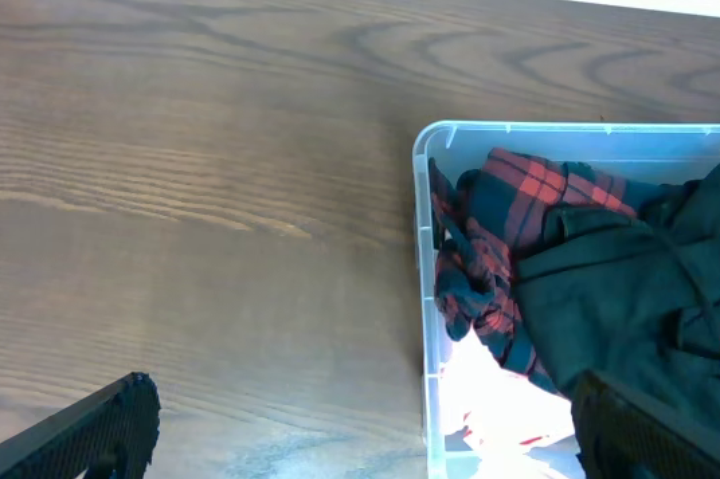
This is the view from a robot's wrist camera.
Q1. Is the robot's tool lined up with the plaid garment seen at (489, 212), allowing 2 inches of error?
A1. No

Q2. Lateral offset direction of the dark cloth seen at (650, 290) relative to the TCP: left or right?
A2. Easy: right.

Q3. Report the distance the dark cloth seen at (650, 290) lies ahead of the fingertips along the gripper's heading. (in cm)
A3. About 18.6 centimeters along the axis.

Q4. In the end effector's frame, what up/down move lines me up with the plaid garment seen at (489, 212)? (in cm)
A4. Go 5.5 centimeters down.

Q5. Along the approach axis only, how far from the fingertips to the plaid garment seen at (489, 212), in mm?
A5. 237 millimeters in the pointing direction.

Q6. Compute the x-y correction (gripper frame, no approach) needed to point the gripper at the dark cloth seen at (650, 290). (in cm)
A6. Shift 20.6 centimeters right and 9.3 centimeters down.

